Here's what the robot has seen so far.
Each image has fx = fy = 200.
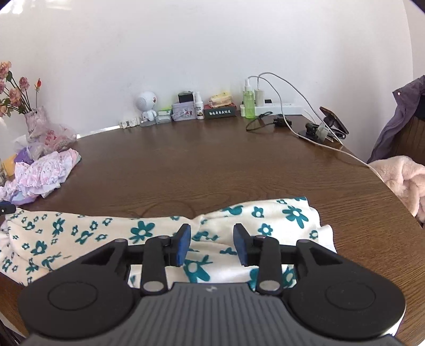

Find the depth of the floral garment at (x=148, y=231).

About 18.6 centimetres.

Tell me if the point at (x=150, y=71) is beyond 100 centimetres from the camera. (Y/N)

N.

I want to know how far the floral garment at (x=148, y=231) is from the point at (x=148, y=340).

About 16.1 centimetres.

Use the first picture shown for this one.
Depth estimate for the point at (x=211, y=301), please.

About 4.8 centimetres.

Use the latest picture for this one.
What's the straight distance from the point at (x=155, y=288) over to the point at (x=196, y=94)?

About 66.9 centimetres.

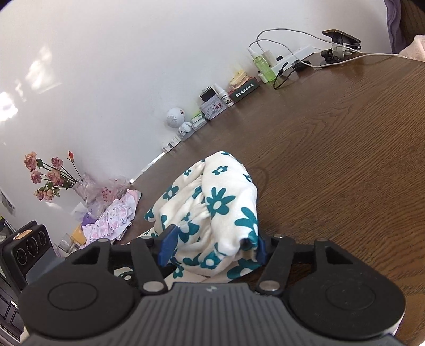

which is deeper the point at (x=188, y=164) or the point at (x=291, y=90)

The point at (x=188, y=164).

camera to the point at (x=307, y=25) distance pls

About 51.4 centimetres.

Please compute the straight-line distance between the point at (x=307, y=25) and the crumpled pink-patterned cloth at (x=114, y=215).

About 91.8 centimetres.

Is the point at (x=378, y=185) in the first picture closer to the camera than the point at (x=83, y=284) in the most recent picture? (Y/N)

N.

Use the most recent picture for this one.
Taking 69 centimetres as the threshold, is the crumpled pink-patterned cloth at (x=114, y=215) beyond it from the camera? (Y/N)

N.

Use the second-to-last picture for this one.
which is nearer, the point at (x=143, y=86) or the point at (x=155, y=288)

The point at (x=155, y=288).

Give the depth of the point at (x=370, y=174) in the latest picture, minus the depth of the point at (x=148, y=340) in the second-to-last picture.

8.6 centimetres.

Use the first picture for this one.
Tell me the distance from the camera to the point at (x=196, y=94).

About 63.6 centimetres.

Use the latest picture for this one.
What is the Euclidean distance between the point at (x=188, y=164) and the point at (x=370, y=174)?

About 39.7 centimetres.

